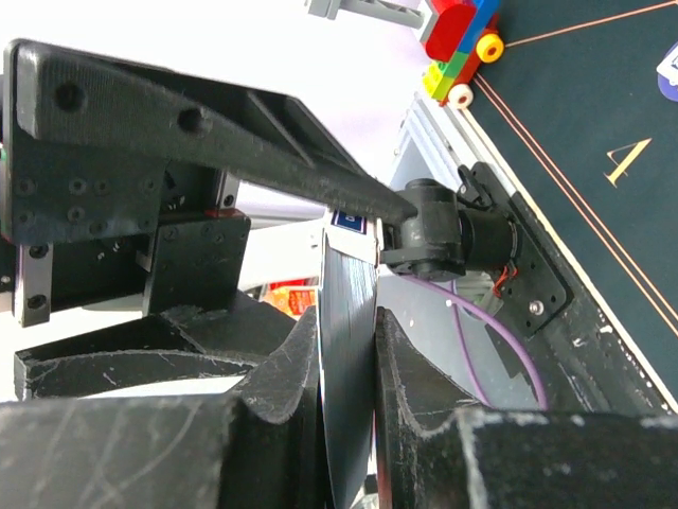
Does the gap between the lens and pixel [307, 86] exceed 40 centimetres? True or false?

True

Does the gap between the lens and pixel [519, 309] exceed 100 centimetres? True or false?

False

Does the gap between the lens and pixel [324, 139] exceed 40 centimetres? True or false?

False

